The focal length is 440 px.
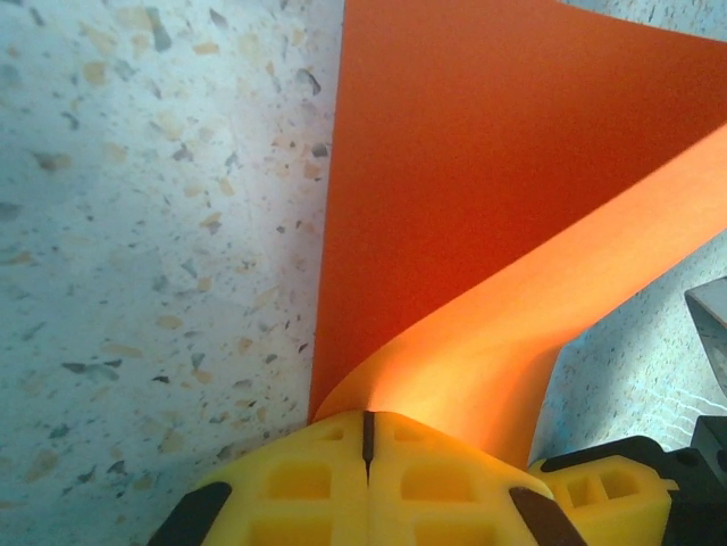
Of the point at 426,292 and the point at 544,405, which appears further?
the point at 544,405

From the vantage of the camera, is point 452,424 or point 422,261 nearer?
point 422,261

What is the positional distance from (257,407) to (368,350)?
22 mm

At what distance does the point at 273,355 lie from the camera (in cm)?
7.6

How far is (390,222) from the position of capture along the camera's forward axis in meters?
0.071

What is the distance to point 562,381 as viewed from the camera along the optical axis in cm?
15.7

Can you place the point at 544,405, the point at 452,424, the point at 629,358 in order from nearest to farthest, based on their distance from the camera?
1. the point at 452,424
2. the point at 544,405
3. the point at 629,358

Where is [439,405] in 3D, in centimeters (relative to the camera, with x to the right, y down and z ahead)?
(1.9, 3.3, 11.0)

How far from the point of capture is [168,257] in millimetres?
61

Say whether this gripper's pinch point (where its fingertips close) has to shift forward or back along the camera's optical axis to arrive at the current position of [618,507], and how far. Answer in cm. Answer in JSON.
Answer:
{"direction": "forward", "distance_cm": 3.9}

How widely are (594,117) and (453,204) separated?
21mm

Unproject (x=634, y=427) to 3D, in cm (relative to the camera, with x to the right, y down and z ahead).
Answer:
(14.4, 8.2, 23.3)

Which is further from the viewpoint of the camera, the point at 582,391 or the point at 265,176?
the point at 582,391

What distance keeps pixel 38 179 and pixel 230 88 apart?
2.6 cm

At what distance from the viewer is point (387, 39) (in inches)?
2.69

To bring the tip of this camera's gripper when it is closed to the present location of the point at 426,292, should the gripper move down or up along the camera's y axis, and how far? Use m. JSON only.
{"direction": "up", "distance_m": 0.031}

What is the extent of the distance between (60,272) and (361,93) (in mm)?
49

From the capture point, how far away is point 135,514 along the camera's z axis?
6.7cm

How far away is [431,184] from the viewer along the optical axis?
0.068 meters

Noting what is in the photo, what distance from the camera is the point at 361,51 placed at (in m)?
0.069

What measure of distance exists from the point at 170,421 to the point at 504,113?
0.067 m

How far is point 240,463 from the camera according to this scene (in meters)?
0.067

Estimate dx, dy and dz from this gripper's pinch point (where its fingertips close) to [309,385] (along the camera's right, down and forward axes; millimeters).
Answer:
(-11, -13, -10)

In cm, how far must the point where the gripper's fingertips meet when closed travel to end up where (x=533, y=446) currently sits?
9.0

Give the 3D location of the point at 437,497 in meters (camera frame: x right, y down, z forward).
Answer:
(0.012, 0.036, 0.070)

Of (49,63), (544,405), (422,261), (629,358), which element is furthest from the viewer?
(629,358)

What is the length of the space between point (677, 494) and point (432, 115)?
13.6 cm
